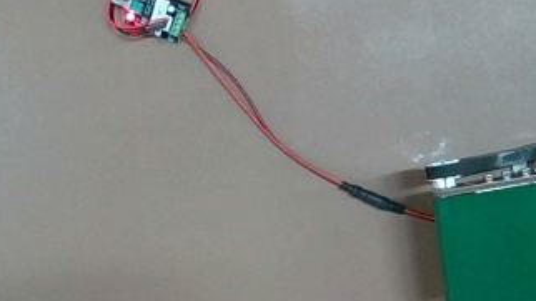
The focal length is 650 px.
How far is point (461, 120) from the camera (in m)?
0.56
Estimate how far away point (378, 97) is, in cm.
55.7
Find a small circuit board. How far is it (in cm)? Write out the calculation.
Pixel: (148, 5)
Edge pixels: (129, 2), (184, 24)
Apparent size = sqrt((184 - 129)**2 + (24 - 2)**2) = 59 px
True size ~ 5.1 cm
Distance = focal length * true size / apparent size = 650 * 5.1 / 59 = 56.2 cm
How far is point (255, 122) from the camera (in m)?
0.56
